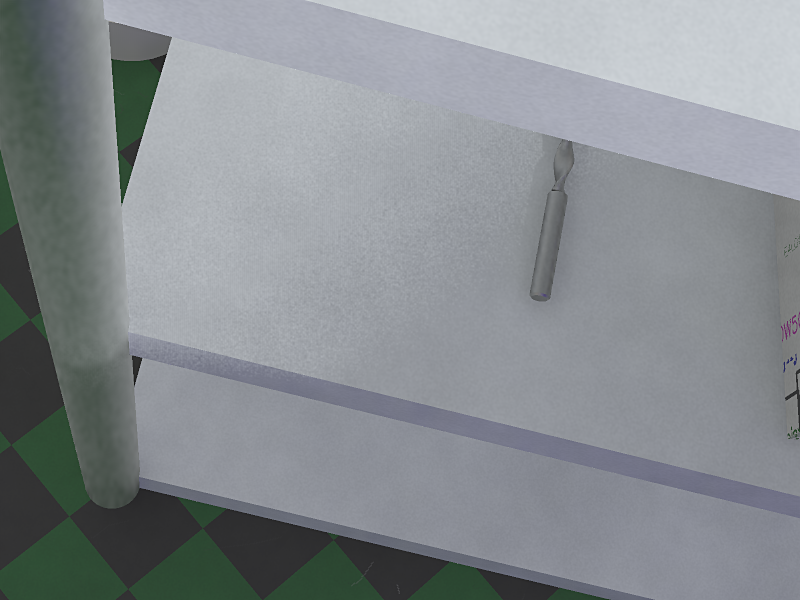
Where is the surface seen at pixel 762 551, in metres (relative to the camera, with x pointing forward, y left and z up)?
(0.494, -0.120, -0.083)

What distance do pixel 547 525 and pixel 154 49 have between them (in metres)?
0.215

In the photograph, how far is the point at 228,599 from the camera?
480 millimetres

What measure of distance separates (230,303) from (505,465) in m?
0.184

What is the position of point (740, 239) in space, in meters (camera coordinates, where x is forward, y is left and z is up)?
(0.353, -0.080, 0.014)

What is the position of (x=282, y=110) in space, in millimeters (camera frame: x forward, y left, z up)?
(345, 27, 44)

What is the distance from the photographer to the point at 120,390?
0.354m

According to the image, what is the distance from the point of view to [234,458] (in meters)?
0.477

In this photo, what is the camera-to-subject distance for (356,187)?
342 millimetres

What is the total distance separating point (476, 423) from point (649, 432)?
39 mm

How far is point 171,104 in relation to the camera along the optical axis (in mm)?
342

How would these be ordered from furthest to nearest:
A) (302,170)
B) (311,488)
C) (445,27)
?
(311,488)
(302,170)
(445,27)

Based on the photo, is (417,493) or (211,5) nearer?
(211,5)

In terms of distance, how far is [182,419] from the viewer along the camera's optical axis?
1.569 feet

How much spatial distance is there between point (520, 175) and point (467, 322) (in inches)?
1.53

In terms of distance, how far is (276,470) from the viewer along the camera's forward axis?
1.567 ft

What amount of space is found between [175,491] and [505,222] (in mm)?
184

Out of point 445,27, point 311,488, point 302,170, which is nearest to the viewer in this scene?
point 445,27

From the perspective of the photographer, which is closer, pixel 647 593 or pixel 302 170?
pixel 302 170

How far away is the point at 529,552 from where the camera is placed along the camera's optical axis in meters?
0.482

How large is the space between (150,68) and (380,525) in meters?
0.185

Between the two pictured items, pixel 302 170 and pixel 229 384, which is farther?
pixel 229 384

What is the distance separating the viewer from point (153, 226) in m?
0.332
